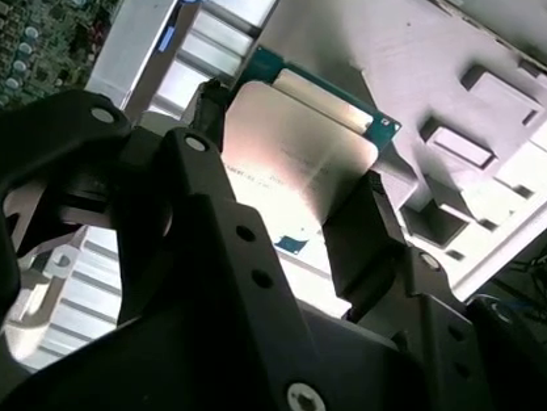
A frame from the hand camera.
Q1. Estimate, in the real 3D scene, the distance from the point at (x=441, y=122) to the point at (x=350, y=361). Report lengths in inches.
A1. 13.2 in

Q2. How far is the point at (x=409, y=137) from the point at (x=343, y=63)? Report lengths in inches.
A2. 3.2 in

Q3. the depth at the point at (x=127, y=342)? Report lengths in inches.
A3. 2.8 in

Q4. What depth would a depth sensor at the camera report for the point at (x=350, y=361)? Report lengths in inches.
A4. 3.4 in

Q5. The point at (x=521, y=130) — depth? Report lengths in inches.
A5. 15.7 in

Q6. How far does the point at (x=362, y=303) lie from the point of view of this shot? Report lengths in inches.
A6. 5.2 in

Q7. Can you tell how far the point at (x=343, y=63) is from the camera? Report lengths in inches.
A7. 14.3 in

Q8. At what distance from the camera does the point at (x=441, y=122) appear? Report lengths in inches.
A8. 15.4 in

